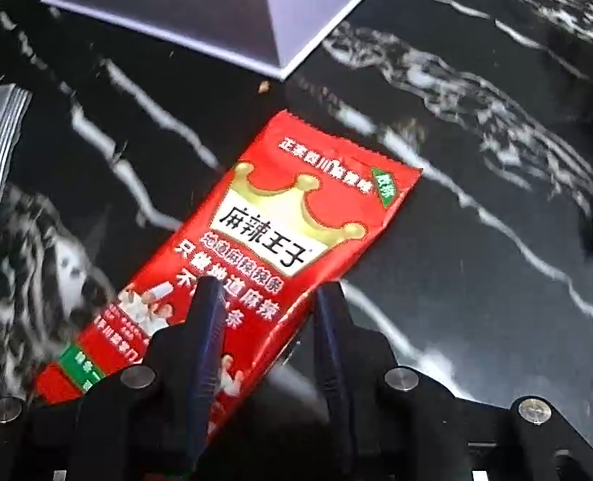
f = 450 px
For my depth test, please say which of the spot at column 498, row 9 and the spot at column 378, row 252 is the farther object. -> the spot at column 498, row 9
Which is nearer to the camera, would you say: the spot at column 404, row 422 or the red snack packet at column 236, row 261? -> the spot at column 404, row 422
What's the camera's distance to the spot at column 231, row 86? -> 18.5 centimeters
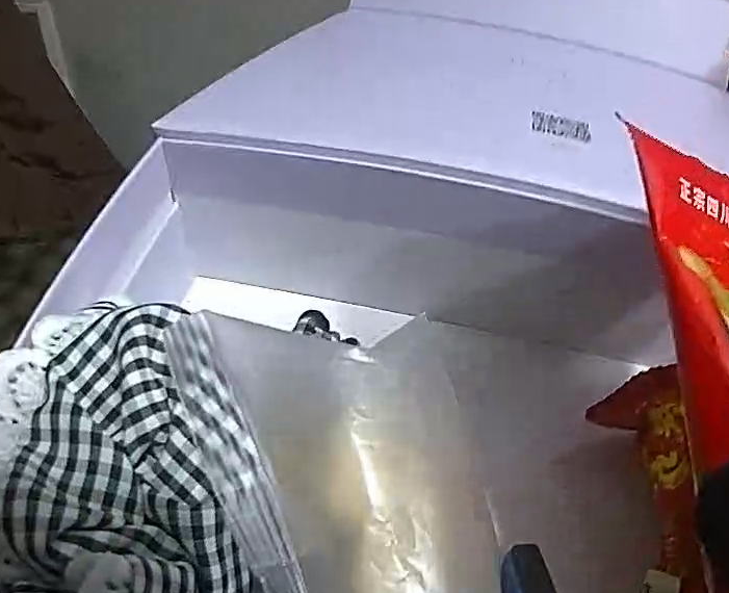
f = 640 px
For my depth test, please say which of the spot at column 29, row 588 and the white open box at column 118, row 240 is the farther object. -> the white open box at column 118, row 240
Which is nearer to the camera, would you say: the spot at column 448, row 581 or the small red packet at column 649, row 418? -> the spot at column 448, row 581
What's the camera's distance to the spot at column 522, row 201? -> 15.8 centimeters
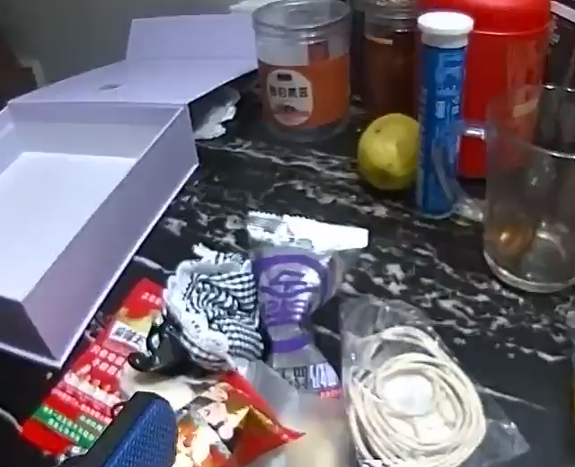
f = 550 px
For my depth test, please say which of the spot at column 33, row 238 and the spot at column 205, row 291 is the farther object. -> the spot at column 33, row 238
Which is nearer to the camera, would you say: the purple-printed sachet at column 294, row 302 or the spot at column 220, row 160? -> the purple-printed sachet at column 294, row 302
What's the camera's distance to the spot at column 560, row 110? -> 31.1 centimeters
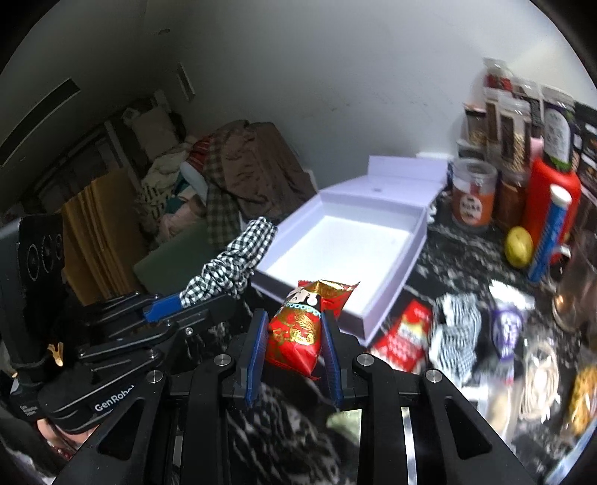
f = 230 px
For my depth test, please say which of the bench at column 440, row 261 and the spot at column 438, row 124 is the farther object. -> the spot at column 438, row 124
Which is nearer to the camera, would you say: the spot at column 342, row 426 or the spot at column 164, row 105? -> the spot at column 342, row 426
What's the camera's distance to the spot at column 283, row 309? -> 12.4 centimeters
